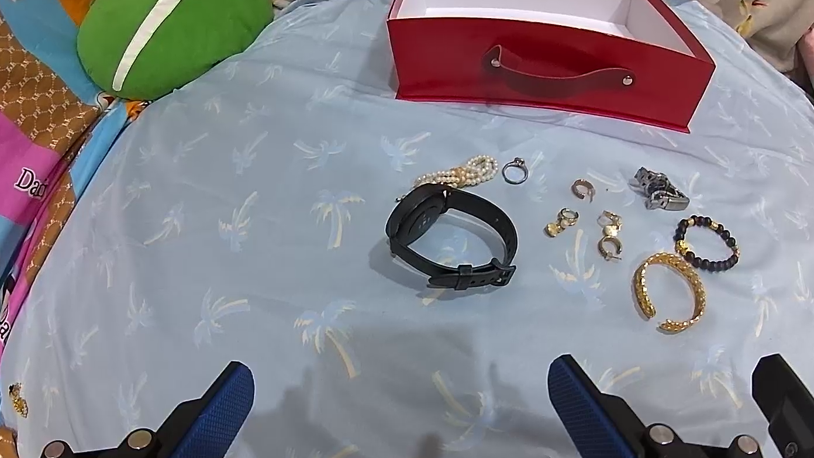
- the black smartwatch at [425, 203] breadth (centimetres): 8.3
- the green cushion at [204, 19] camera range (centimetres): 44.4
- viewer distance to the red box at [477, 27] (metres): 0.257
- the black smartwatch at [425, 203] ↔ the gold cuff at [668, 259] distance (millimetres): 184
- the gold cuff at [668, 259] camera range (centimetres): 20.8
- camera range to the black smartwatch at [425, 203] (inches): 8.7
